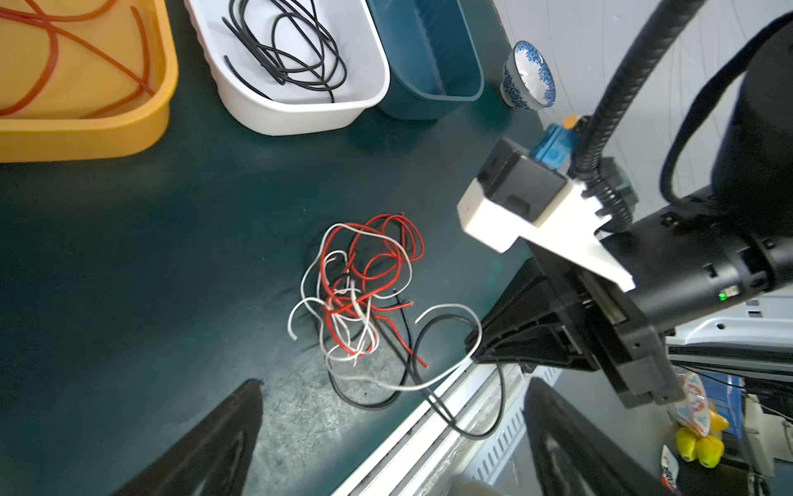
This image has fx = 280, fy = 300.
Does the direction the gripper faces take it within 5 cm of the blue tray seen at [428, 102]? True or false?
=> False
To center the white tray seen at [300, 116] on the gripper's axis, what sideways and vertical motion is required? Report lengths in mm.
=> Left: 74 mm, up: 69 mm
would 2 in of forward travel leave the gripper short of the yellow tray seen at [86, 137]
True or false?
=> True
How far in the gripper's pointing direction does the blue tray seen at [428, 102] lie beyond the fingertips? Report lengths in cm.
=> Roughly 29 cm
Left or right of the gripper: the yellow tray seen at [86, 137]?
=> Left
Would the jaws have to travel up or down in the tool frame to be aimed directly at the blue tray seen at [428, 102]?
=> Up
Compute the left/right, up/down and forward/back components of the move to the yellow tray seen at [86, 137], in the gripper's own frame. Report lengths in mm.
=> Left: 180 mm, up: 64 mm, forward: 113 mm
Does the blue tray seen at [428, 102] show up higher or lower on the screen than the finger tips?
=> Higher
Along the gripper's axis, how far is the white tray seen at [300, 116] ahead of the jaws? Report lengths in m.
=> Roughly 0.20 m
